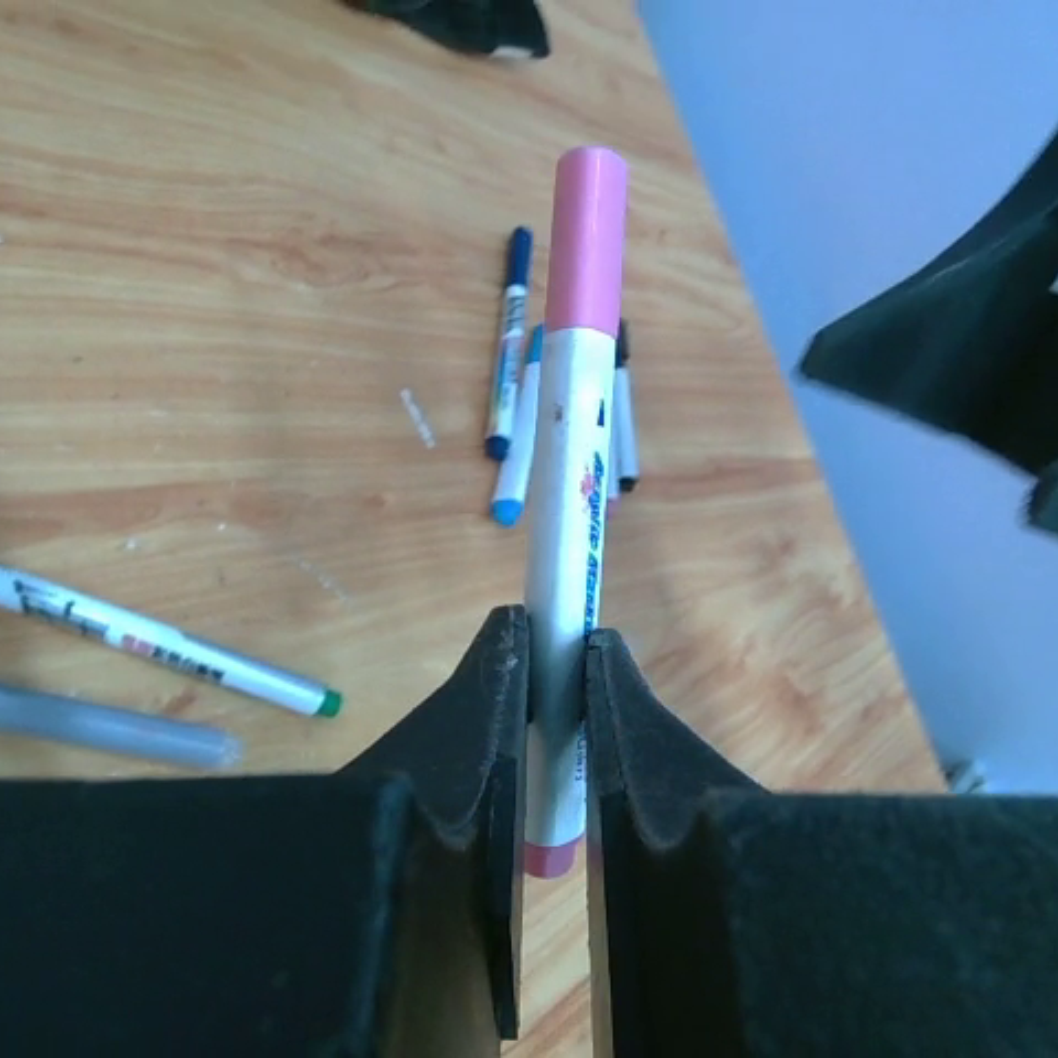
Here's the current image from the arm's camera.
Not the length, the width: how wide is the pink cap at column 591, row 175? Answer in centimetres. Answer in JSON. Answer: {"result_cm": 1.1}
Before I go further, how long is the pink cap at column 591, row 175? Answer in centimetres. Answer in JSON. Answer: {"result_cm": 2.8}
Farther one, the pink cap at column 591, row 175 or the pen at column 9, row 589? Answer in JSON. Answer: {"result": "pen"}
